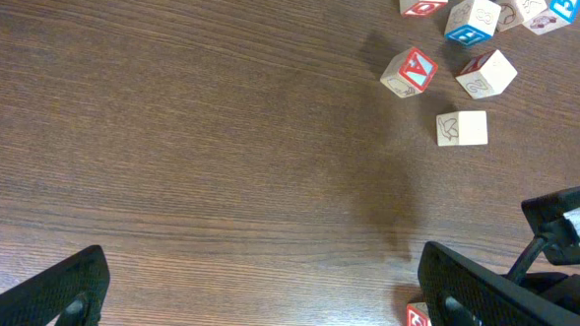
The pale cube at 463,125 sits 26.6 cm from the gripper's fingertips.
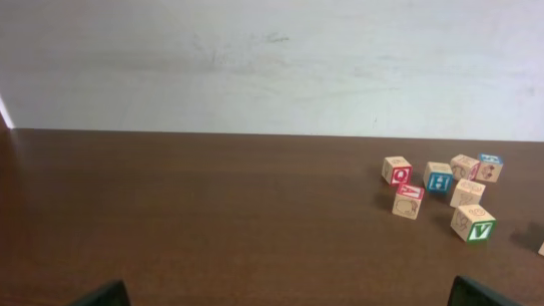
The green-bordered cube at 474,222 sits 32.7 cm from the gripper's fingertips.
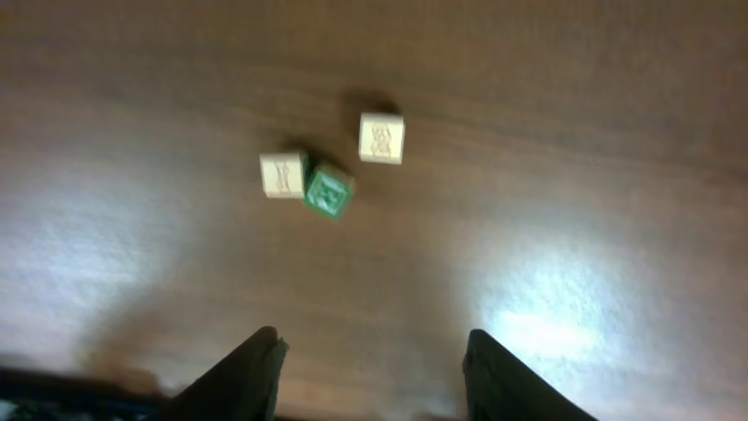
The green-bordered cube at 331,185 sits 20.1 cm from the gripper's fingertips.
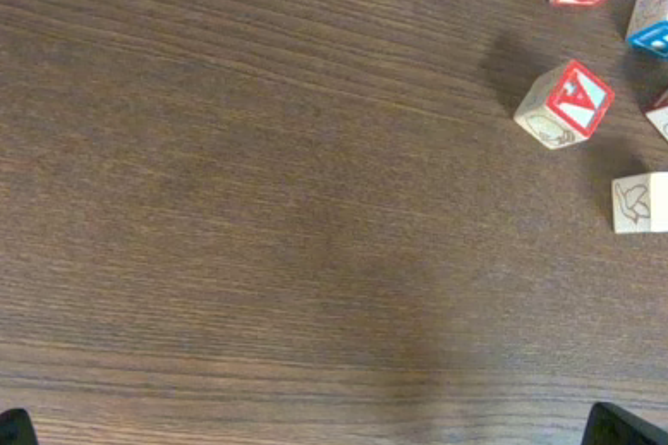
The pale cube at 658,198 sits 26.6 cm from the gripper's fingertips.
